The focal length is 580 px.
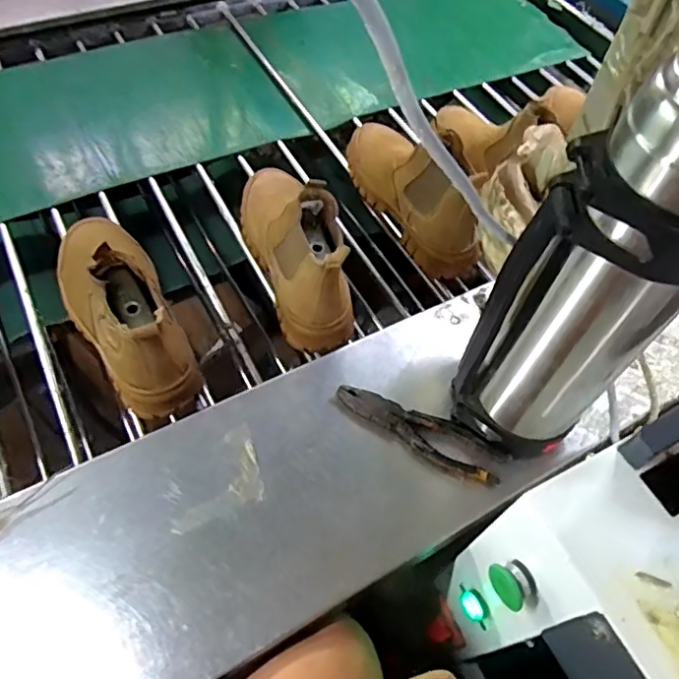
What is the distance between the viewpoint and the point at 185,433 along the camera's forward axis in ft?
1.994

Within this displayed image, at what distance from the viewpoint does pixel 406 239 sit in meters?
0.822

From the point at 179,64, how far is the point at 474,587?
1.010 m

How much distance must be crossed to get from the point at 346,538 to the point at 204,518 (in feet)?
0.460

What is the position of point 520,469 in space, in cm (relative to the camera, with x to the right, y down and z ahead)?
(19.1, 13.8, 60.9)

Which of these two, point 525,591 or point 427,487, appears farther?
point 427,487

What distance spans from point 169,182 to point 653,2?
3.781 feet

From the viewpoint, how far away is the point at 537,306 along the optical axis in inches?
19.06

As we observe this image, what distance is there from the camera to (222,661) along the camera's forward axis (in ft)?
1.623

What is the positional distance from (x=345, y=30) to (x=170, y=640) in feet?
4.187

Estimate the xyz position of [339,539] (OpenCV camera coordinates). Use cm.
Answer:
(0.0, 19.1, 55.0)

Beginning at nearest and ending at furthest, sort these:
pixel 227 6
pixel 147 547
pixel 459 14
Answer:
1. pixel 147 547
2. pixel 227 6
3. pixel 459 14

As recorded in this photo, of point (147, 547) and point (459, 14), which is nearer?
point (147, 547)

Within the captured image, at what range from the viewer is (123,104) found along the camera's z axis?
3.285 feet

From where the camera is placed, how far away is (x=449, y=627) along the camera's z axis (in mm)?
689

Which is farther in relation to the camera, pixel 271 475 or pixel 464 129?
pixel 464 129

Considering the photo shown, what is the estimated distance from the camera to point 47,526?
0.544 meters

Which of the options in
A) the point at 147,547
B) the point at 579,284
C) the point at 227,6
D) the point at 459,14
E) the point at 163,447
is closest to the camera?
the point at 579,284

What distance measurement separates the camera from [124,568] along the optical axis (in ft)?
1.730

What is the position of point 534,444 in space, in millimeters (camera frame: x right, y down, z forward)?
(204, 110, 602)

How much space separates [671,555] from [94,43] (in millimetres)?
1234

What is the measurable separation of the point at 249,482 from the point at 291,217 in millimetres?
305

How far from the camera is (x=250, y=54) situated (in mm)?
1125
